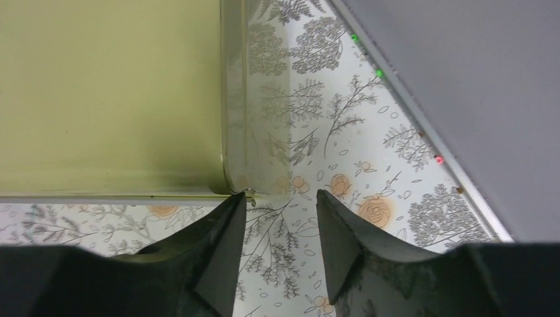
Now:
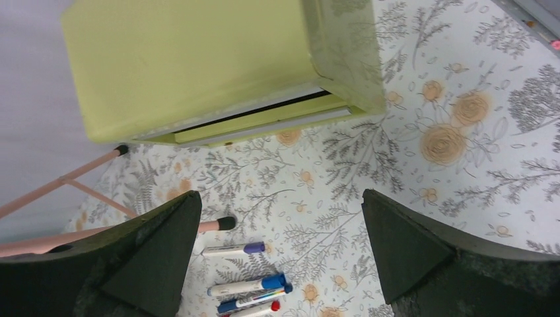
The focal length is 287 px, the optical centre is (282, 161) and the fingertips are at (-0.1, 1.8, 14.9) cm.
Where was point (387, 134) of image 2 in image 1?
[287, 225]
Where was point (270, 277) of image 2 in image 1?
out of view
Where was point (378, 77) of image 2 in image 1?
[285, 156]
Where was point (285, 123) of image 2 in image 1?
[161, 202]
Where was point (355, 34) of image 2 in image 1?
[267, 101]
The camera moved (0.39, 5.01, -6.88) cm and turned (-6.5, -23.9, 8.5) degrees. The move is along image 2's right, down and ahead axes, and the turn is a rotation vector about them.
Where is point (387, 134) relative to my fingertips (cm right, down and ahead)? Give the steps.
In image 1: (287, 225)
Lens distortion: small
With the camera's turn undone = (287, 225) rotated by (6.5, 23.9, -8.5) degrees = (422, 185)
Disparity in y = 185 - 134 = 51 px
Pixels from centre = 185 - 161 = 24 px
Depth = (focal length · move down - pixels from centre · move ahead) / disparity = (287 · 5.01 - 24 · (-6.88)) / 51 = (1437.87 - (-165.12)) / 51 = 1602.99 / 51 = 31.4 cm
Right of the camera = (x - centre x) · depth / focal length = (387 - 282) · 31.4 / 287 = 11.5 cm
Down from the camera = (y - centre y) · depth / focal length = (134 - 161) · 31.4 / 287 = -3.0 cm
Offset = (right, down, depth) - fingertips = (11.5, -3.0, 31.4) - (-0.1, 1.8, 14.9) = (11.6, -4.8, 16.5) cm
Between the fingers? no
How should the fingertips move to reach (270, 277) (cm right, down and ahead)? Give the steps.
In image 1: out of view, so can't triangulate
Estimated depth ≈ 38.0 cm
Right of the camera = (x - centre x) · depth / focal length = (270 - 282) · 38.0 / 287 = -1.6 cm
Down from the camera = (y - centre y) · depth / focal length = (277 - 161) · 38.0 / 287 = 15.4 cm
Offset = (right, down, depth) - fingertips = (-1.6, 15.4, 38.0) - (-0.1, 1.8, 14.9) = (-1.5, 13.6, 23.1) cm
Between the fingers? no
